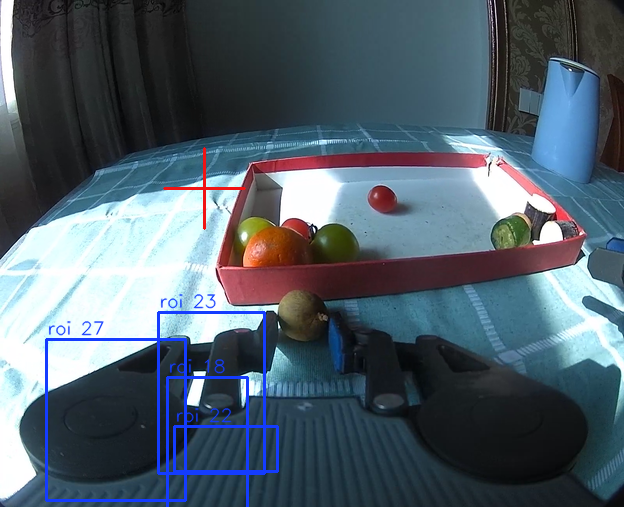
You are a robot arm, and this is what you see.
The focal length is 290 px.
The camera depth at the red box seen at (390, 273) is 0.173 meters.
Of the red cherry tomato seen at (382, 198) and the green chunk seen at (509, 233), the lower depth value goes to the green chunk.
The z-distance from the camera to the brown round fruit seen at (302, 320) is 0.140 meters.
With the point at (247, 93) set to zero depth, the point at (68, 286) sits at -0.888 meters.
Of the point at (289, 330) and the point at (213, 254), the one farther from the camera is the point at (213, 254).
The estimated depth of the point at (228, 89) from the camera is 1.098 meters.
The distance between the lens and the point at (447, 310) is 0.173 meters.
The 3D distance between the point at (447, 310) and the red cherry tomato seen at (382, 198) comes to 0.126 meters.
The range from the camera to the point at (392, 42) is 0.853 meters.
